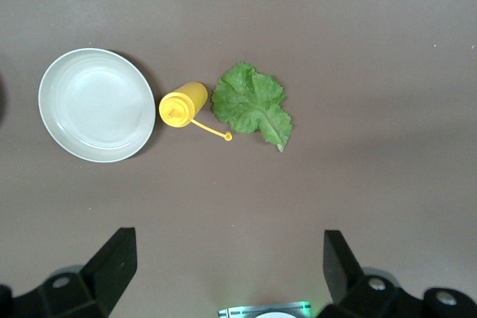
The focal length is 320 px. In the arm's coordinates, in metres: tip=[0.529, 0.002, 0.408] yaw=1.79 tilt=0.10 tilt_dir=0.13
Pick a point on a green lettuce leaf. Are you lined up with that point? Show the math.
Green lettuce leaf: pixel (247, 96)
Going straight down, the gripper lands at: (247, 105)
Offset right in the picture ≈ 0.000 m
Offset up in the picture ≈ 0.015 m
Picture right, in the arm's axes = (cos(yaw), sin(yaw)) = (cos(1.79), sin(1.79)) = (-0.217, 0.976)
Picture up, in the arm's axes = (-sin(yaw), cos(yaw)) = (-0.976, -0.217)
Move = offset right × picture right + offset up × picture up = 0.000 × (-0.217, 0.976) + 0.015 × (-0.976, -0.217) = (-0.015, -0.003) m
New position = tip + move = (0.529, 0.002) + (-0.015, -0.003) = (0.514, -0.001) m
Length of the move = √((-0.015)² + (-0.003)²) = 0.015 m
Lined up (within 0.02 m)? 0.015 < 0.02, so yes
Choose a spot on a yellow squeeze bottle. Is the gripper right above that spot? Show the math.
Yellow squeeze bottle: pixel (179, 107)
Going straight down, the gripper lands at: (247, 105)
Offset right in the picture ≈ -0.084 m
Offset up in the picture ≈ 0.023 m
Picture right, in the arm's axes = (cos(yaw), sin(yaw)) = (cos(1.79), sin(1.79)) = (-0.217, 0.976)
Picture up, in the arm's axes = (-sin(yaw), cos(yaw)) = (-0.976, -0.217)
Move = offset right × picture right + offset up × picture up = -0.084 × (-0.217, 0.976) + 0.023 × (-0.976, -0.217) = (-0.004, -0.087) m
New position = tip + move = (0.529, 0.002) + (-0.004, -0.087) = (0.525, -0.085) m
Length of the move = √((-0.004)² + (-0.087)²) = 0.087 m
Lined up (within 0.02 m)? 0.087 ≥ 0.02, so no
